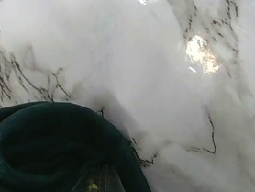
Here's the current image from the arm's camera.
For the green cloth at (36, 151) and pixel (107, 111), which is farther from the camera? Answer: pixel (107, 111)
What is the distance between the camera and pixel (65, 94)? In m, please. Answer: 0.155 m
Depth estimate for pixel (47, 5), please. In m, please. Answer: 0.146 m
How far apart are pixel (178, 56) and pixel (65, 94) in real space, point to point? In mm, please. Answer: 54 mm
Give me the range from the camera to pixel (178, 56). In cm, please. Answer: 12.6 cm
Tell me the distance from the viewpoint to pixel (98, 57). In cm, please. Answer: 14.1 cm
